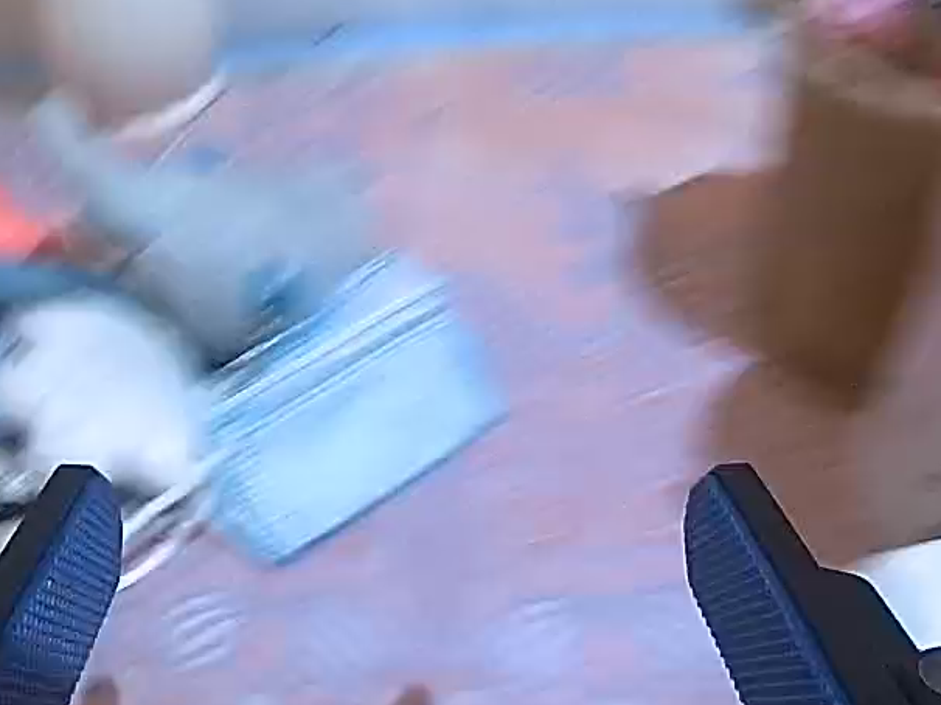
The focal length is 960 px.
Would you say the light blue booklet at x=356, y=420 is narrower than 9 centimetres? (Y/N) Answer: Y.
To get the brown paper bag at x=837, y=202 over to the light blue booklet at x=356, y=420, would it have to go right or left in the image? Answer: left
The light blue booklet at x=356, y=420 stays put; if you carried the pink patterned cloth at x=542, y=125 there, would you move it right or left across the image? Answer: left
The pink patterned cloth at x=542, y=125 doesn't move, so does the light blue booklet at x=356, y=420 have to travel farther from the camera or closer to the camera to get to it? Answer: farther
relative to the camera, is the brown paper bag at x=837, y=202 farther or closer than the pink patterned cloth at x=542, y=125? Answer: closer
